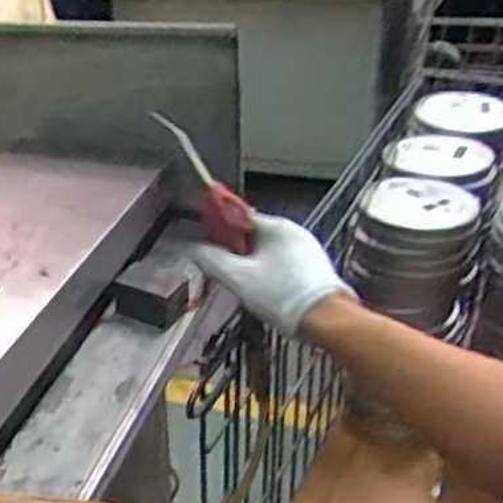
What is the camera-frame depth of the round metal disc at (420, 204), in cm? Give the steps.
Edge pixels: (361, 199), (480, 212)
Actual size across the line of sight ≈ 13.5 cm
Apparent size = √((480 − 361)² + (212 − 199)²) = 120 px
Focal length ≈ 790 px
Distance from the camera = focal length × actual size ÷ apparent size = 790 × 13.5 ÷ 120 = 88.9 cm
